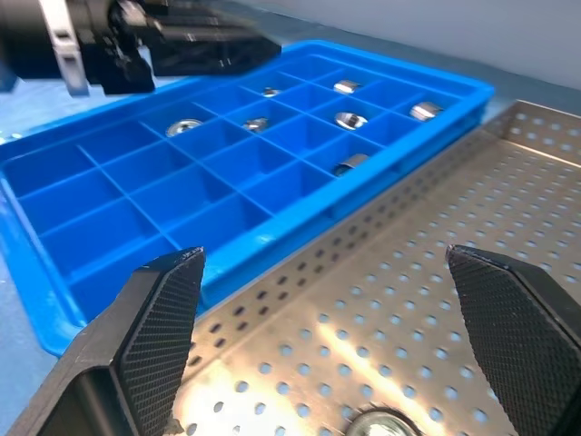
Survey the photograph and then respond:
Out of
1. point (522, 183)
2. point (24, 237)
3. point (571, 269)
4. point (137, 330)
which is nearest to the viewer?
point (137, 330)

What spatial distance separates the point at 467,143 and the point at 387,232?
12.0 centimetres

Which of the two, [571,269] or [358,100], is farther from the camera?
[358,100]

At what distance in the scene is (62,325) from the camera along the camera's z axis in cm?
15.0

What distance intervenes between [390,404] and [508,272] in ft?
0.462

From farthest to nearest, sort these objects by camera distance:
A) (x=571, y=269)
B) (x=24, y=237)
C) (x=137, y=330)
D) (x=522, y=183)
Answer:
1. (x=522, y=183)
2. (x=571, y=269)
3. (x=24, y=237)
4. (x=137, y=330)

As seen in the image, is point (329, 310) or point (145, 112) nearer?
point (329, 310)

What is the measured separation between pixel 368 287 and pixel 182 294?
180 millimetres

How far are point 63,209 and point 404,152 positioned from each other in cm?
26.3

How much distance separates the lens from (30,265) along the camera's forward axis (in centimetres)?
17.6

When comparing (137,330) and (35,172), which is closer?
(137,330)

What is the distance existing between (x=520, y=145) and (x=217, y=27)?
1.086ft

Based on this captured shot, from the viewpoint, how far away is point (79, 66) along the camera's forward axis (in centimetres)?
19.8

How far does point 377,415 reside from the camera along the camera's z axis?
0.182 m

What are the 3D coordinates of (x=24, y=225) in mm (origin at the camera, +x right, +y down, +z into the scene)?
(-146, 4, 201)

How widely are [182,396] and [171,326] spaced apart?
139 mm

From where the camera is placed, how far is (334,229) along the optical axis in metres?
0.225

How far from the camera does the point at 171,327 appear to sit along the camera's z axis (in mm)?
76

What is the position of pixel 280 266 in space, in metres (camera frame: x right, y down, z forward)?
(-0.002, 0.028, 0.203)

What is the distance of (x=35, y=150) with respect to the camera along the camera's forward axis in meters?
0.291

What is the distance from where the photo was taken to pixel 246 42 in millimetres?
215

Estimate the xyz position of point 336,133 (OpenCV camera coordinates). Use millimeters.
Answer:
(49, -80, 336)

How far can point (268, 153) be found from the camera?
0.318 metres
